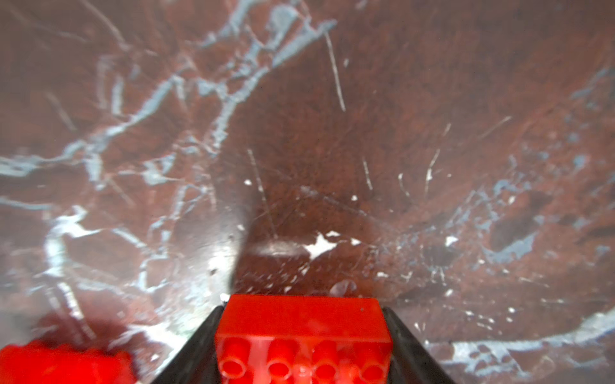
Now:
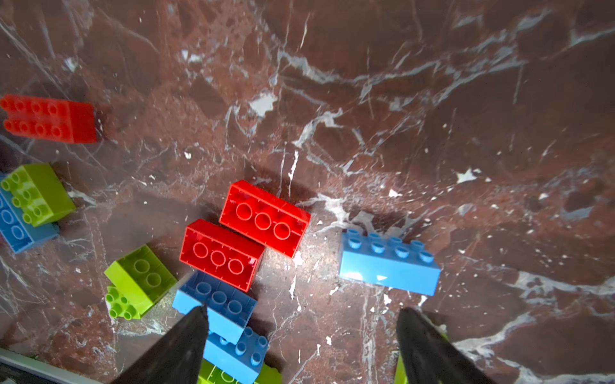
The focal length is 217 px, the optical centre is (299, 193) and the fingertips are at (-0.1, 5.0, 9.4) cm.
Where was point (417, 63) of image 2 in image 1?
[145, 91]
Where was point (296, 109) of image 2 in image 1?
[16, 226]
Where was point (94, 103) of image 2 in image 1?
out of view
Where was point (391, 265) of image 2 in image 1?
out of view
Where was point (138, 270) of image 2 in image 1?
out of view
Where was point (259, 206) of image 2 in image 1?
out of view
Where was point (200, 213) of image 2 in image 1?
out of view
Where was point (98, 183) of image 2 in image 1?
out of view
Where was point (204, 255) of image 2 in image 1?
out of view
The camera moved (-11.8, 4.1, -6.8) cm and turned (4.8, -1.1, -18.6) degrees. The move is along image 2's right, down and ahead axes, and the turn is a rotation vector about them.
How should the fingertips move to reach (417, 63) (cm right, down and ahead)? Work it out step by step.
Match in image 1: (145, 91)
Lens distortion: small
Corrected for the turn = (145, 91) rotated by (-4.8, 1.1, 18.6) degrees = (193, 73)
Shift in x = 193 - 417 = -224 px
Pixels from centre = 193 - 299 = -106 px
Depth = (focal length × move right - pixels from centre × move ahead) / shift = (217 × (-11.8) - (-106) × (-6.8)) / (-224) = (-2560.6 - 720.8) / (-224) = -3281.4 / (-224) = 14.6 cm
Right of the camera ≈ 8.0 cm
Down from the camera ≈ -8.2 cm
Offset = (right, down, depth) - fingertips = (8.0, -8.2, 14.6) - (-0.1, 5.0, 9.4) = (8.1, -13.2, 5.2) cm
Would closing now pinch that exact spot? no
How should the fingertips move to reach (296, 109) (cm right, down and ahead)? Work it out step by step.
Match in image 1: (16, 226)
Lens distortion: small
Corrected for the turn = (16, 226) rotated by (-4.8, 1.1, 18.6) degrees = (29, 154)
Shift in x = 29 - 296 = -267 px
Pixels from centre = 29 - 299 = -270 px
Depth = (focal length × move right - pixels from centre × move ahead) / shift = (217 × (-11.8) - (-270) × (-6.8)) / (-267) = (-2560.6 - 1836) / (-267) = -4396.6 / (-267) = 16.5 cm
Right of the camera ≈ -0.2 cm
Down from the camera ≈ -6.0 cm
Offset = (right, down, depth) - fingertips = (-0.2, -6.0, 16.5) - (-0.1, 5.0, 9.4) = (-0.1, -11.0, 7.1) cm
Would closing now pinch that exact spot? no
